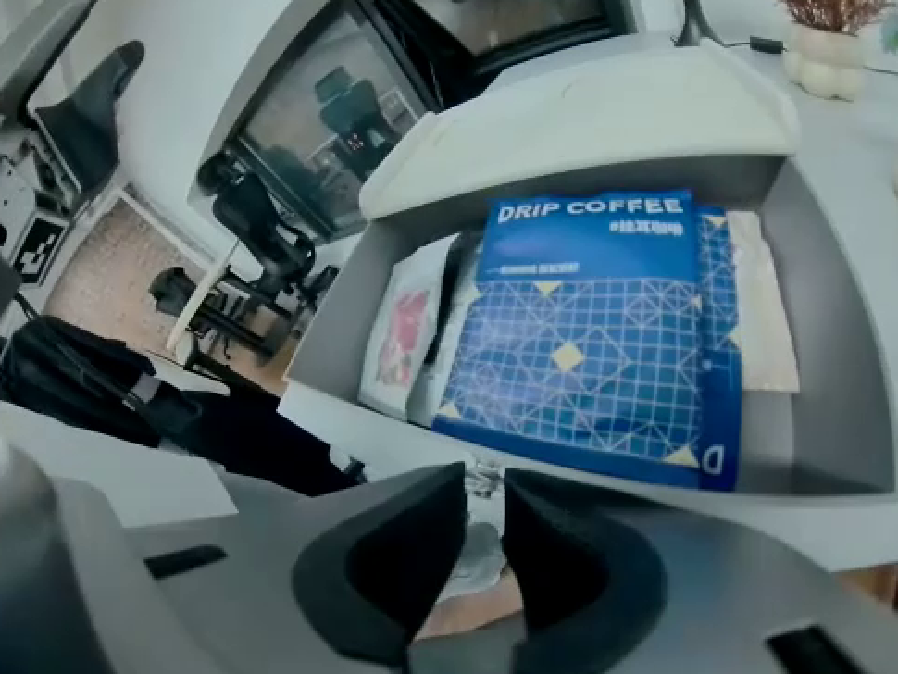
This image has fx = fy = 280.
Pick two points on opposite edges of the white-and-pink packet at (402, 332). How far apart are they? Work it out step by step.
Real size ~ 10.9 cm
Endpoints: (376, 409), (434, 243)
Size in the image = sqrt((434 - 376)**2 + (409 - 243)**2) = 176 px
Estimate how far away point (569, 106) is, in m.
0.136
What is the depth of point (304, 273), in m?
1.571
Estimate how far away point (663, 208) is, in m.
0.104
